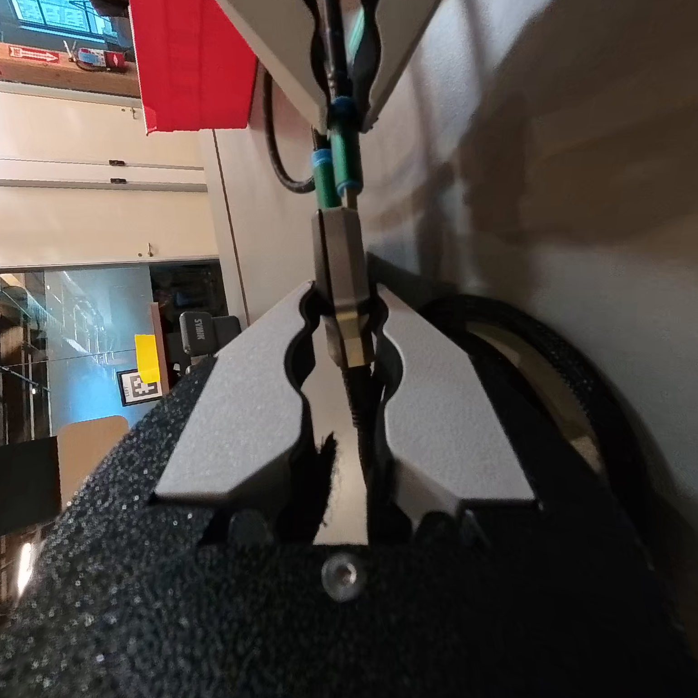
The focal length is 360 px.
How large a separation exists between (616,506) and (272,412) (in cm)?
6.5

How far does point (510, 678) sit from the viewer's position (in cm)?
4.5

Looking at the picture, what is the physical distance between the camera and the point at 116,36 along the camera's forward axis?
389.2 centimetres

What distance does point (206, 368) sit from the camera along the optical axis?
90mm

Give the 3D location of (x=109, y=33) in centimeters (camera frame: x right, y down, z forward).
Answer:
(-283.3, -372.0, 394.1)

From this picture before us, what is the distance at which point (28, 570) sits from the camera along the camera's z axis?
1.268 m

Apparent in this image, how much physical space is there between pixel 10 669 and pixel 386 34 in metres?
0.146

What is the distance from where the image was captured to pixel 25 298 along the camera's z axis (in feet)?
11.024

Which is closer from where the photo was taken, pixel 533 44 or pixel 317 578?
pixel 317 578

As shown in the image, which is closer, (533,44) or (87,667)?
(87,667)

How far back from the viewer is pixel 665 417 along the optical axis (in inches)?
3.65

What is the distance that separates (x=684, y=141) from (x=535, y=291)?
0.160 ft

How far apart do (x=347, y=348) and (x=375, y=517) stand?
0.064 meters

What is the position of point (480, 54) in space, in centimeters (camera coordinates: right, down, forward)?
(4.5, -10.1, 11.8)

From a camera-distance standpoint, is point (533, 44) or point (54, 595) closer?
point (54, 595)

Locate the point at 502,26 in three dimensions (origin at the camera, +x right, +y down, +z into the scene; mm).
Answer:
(49, -103, 110)

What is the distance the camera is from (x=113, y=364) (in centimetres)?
353.1

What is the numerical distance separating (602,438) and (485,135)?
4.01 inches

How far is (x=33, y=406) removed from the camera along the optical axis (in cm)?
321.7

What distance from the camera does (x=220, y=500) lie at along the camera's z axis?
0.211 feet

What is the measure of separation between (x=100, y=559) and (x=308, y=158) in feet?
0.870
